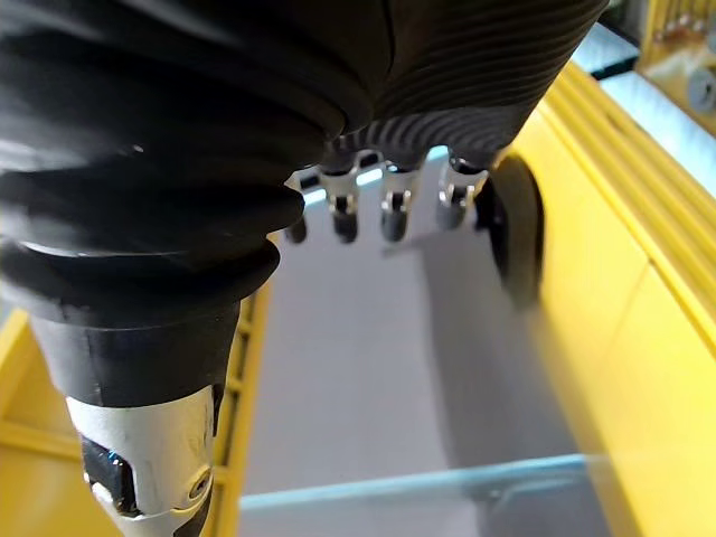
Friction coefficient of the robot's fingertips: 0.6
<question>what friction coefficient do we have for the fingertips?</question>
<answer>The fingertips' friction coefficient is 0.6.</answer>
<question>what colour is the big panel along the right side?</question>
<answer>bright yellow</answer>
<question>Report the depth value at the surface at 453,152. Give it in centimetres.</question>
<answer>12.5 centimetres</answer>
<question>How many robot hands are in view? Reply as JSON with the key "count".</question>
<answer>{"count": 1}</answer>
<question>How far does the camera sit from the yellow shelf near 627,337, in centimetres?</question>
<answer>24.5 centimetres</answer>
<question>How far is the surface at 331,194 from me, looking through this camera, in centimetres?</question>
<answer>15.7 centimetres</answer>
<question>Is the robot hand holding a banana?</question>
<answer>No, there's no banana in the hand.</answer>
